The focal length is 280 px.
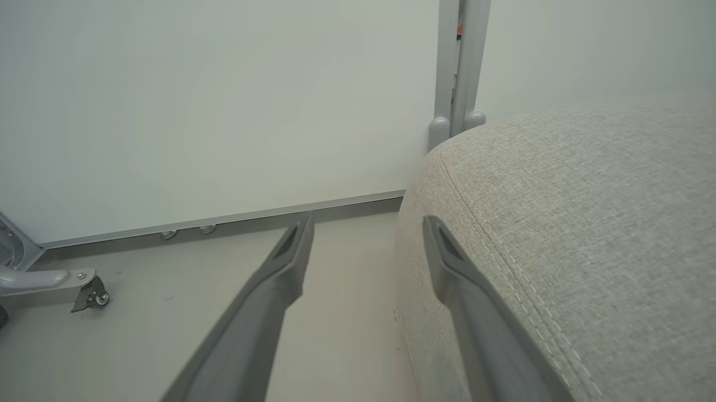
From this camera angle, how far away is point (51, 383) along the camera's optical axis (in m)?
0.43

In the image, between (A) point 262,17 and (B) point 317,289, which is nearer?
(A) point 262,17

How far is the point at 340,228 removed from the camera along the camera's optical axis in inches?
25.01

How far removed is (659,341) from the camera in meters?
0.10

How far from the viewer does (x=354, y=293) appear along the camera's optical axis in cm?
49.5

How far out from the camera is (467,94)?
496 mm

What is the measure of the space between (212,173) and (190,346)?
32.1 cm

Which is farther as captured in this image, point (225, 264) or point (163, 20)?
point (225, 264)

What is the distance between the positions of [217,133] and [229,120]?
0.04 m

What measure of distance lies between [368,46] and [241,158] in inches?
12.12

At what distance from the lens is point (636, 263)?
0.384 feet

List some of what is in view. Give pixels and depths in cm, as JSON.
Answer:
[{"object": "metal post", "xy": [463, 69], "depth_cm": 47.4}, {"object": "caster leg", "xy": [84, 285], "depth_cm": 52.7}, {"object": "seat", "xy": [587, 196], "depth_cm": 15.0}]

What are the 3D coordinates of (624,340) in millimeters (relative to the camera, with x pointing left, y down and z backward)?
(-100, 44, -101)

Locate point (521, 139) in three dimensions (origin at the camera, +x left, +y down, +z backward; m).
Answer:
(-0.121, -0.063, -0.208)

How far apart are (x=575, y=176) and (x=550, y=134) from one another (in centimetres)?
5.5

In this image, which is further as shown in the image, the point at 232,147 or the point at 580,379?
the point at 232,147

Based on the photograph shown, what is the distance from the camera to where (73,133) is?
48.5 cm

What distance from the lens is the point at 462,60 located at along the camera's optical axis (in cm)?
46.8
